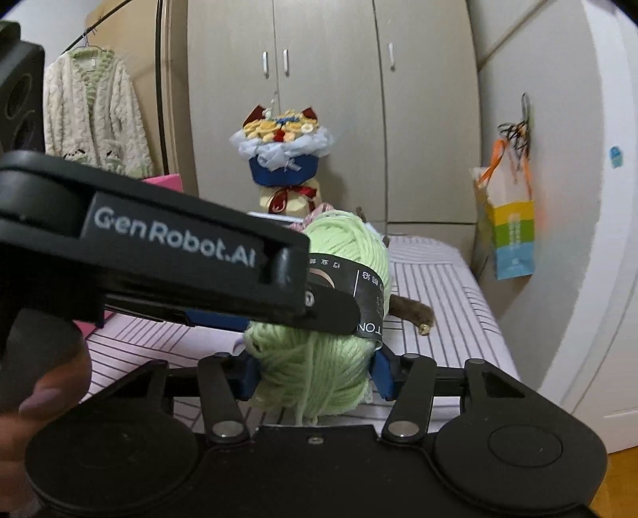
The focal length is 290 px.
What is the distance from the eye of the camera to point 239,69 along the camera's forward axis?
851 mm

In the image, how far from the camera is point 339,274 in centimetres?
13.8

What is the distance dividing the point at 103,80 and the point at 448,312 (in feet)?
4.579

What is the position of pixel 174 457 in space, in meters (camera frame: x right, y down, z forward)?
(-0.027, 0.034, 0.045)

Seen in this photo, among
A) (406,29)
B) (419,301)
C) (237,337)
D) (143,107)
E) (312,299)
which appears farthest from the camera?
(143,107)

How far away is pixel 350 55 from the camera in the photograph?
791mm

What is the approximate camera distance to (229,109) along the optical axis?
92.1cm

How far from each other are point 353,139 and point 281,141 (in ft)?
1.065

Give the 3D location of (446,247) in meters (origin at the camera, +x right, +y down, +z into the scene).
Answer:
(0.188, -0.043, 0.394)

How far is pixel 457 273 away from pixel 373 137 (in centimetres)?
75.7

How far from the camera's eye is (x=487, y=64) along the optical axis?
2.343 feet

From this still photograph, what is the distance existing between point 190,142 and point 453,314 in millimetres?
1344

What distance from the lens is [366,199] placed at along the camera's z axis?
3.313 feet

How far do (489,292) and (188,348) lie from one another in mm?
970

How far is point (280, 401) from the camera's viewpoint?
4.72 inches

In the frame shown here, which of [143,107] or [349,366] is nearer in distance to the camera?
[349,366]

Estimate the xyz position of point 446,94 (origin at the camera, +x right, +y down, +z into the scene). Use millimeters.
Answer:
(447, -627, 802)

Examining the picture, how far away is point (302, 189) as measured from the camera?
82.2 cm

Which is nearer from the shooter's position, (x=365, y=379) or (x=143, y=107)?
(x=365, y=379)

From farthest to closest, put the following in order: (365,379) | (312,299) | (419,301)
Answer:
(419,301) > (365,379) > (312,299)

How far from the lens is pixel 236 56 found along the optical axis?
2.710 feet

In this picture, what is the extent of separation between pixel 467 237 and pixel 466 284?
84.4cm

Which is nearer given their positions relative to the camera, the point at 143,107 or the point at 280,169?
the point at 280,169
